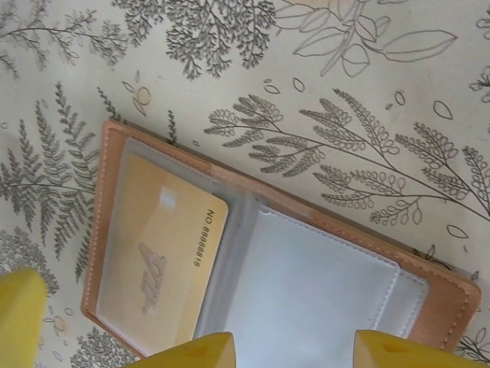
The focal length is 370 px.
the sleeved card at (167, 257) L-R distance from jaws ... Left 53 mm.
L/R offset from the jaws to the card holder at (437, 313) ... Right 46 mm.
approach-axis distance from the fingertips to the sleeved card at (167, 257) ... 64 mm.
